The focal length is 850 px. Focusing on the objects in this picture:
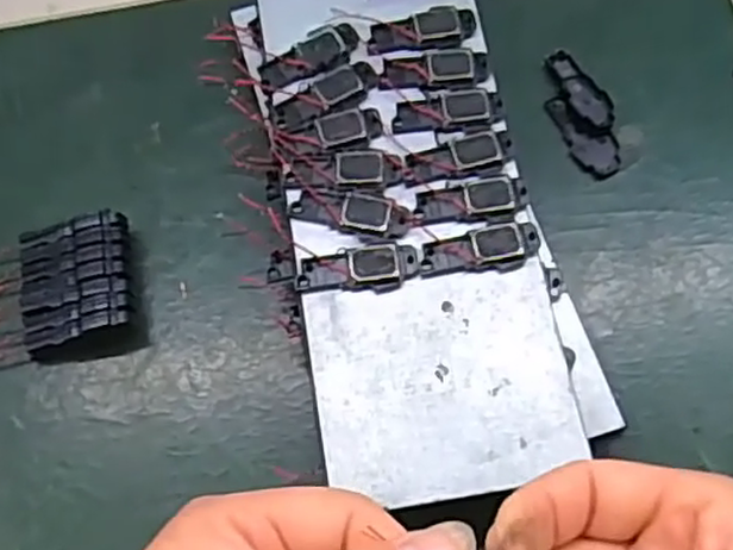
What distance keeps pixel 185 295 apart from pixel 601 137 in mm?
167

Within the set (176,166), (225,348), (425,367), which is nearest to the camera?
(425,367)

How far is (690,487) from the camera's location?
224mm

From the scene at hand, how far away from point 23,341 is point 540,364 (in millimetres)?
178

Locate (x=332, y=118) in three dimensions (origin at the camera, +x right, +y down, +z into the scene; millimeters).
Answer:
(-12, -54, 298)

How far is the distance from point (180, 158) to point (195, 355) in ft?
0.266

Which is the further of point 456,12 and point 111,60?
point 111,60

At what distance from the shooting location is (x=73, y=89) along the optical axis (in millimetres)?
342

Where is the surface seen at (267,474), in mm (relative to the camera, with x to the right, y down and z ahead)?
(-33, 67, 282)

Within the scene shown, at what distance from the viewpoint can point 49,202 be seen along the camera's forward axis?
32.3cm

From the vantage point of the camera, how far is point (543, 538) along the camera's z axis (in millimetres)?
220

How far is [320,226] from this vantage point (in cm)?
28.7

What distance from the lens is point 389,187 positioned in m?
0.288

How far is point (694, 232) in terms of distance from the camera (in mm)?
309

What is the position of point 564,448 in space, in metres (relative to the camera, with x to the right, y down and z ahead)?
(0.060, 0.052, 0.253)

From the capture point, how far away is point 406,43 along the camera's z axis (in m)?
0.310

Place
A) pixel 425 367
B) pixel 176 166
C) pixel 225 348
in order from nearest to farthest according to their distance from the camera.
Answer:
pixel 425 367, pixel 225 348, pixel 176 166

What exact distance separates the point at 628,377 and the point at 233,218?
0.154m

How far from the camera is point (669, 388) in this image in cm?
28.7

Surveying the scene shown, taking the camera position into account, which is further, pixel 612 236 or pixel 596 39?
pixel 596 39

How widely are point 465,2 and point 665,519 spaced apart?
19.5 cm

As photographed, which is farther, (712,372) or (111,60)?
(111,60)

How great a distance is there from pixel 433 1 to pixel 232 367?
6.01 inches
